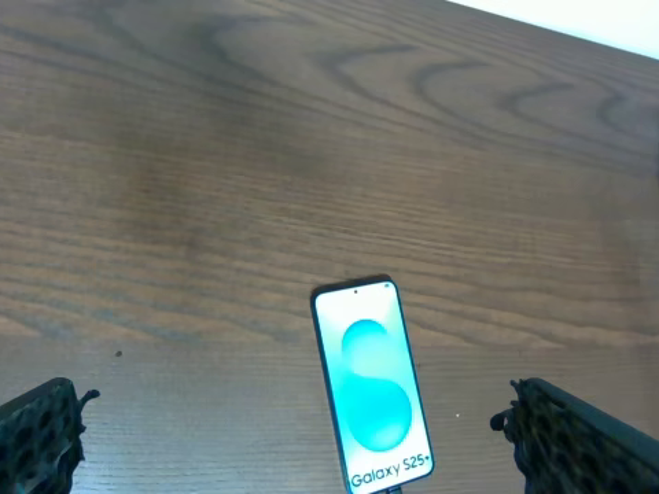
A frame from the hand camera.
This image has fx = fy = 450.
Guess how far the surface at 77,343 is from the lens. [inches] Number only. Answer: 11.3
From the camera, how far is the surface at 188,292? [inches] Number only. Answer: 12.6
Camera distance of the surface at 426,469? [inches] Number only. Answer: 14.1
What is the distance between the camera and the surface at 297,404? [inches] Number only. Answer: 13.2
What's the range from the camera to the surface at 540,196? [inches] Number only. Answer: 18.4
